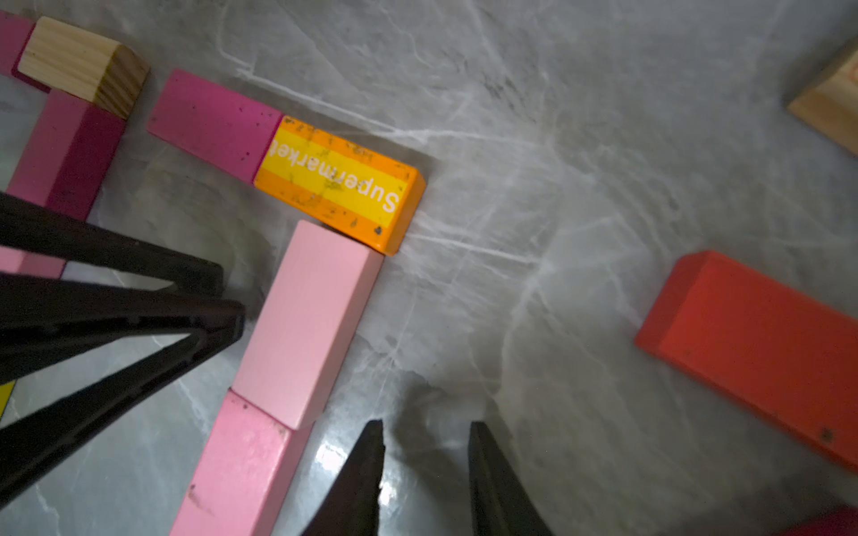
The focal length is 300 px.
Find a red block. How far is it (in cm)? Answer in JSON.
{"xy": [731, 326], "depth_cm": 7.7}
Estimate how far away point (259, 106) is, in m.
0.114
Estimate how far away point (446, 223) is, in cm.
11.0
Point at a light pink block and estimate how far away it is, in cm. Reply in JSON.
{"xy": [251, 453], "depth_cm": 9.9}
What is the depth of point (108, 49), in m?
0.137
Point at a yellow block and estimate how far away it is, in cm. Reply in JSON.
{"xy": [344, 183], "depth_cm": 10.4}
